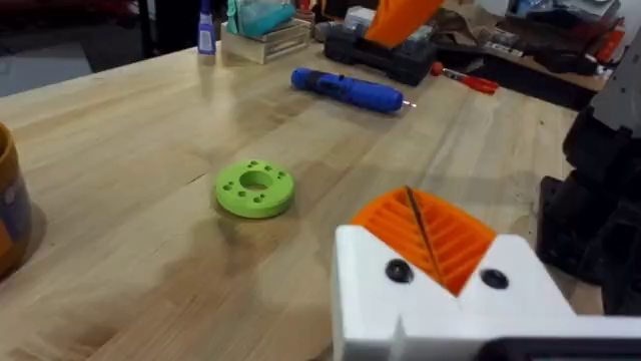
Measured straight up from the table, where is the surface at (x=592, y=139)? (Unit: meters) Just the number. 0.134
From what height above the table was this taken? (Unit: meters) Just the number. 0.279
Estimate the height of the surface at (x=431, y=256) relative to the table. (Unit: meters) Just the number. 0.208
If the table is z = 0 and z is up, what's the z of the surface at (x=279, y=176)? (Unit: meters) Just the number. 0.021
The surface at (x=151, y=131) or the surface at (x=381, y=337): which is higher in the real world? surface at (x=381, y=337)
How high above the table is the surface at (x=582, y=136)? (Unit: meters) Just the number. 0.131
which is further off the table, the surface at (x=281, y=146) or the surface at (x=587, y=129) surface at (x=587, y=129)
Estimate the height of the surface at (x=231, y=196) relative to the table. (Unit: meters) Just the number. 0.020
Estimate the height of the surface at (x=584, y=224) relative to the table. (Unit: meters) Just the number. 0.038
